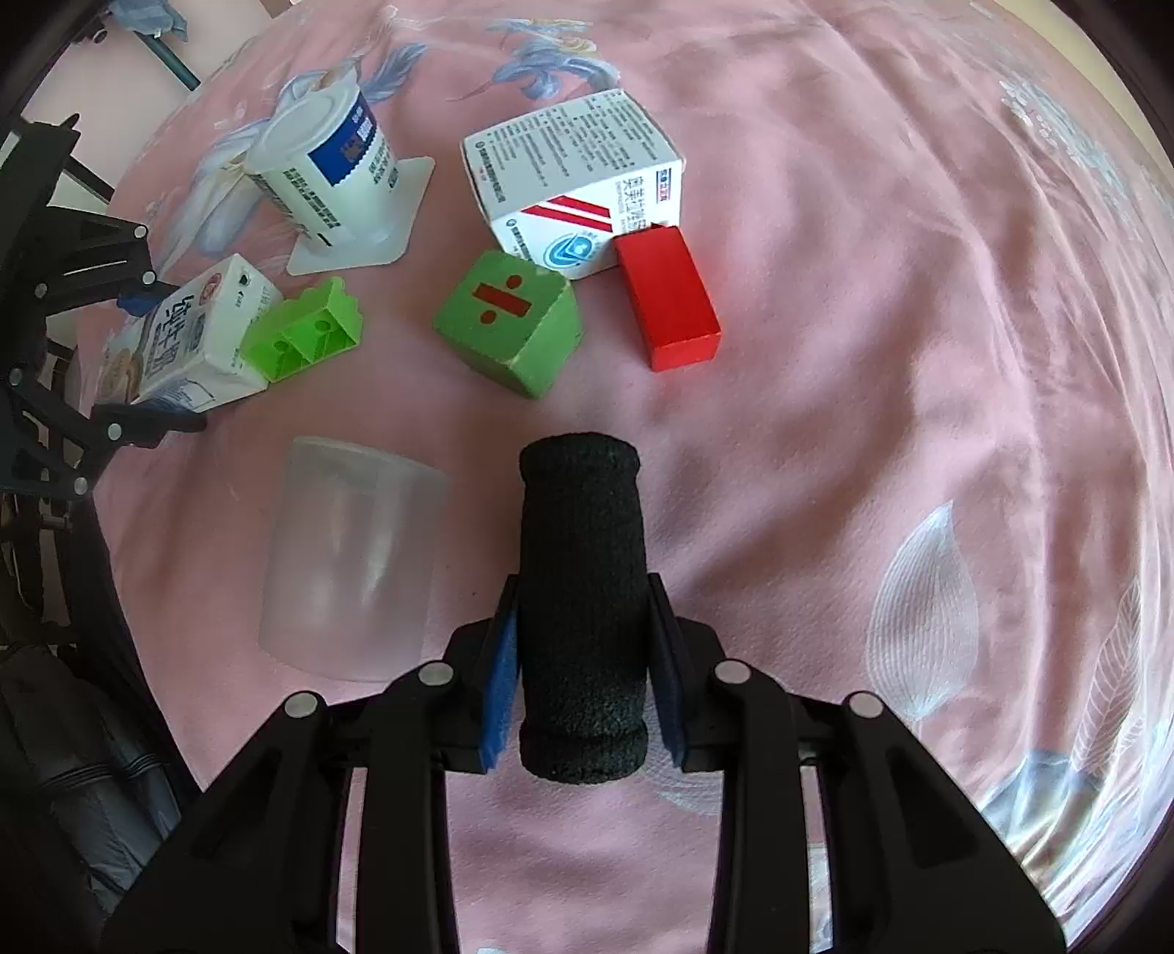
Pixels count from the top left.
[INFO] object width the black foam roll: 1.1 inches
[INFO] the red block depth (from camera): 4.5 inches
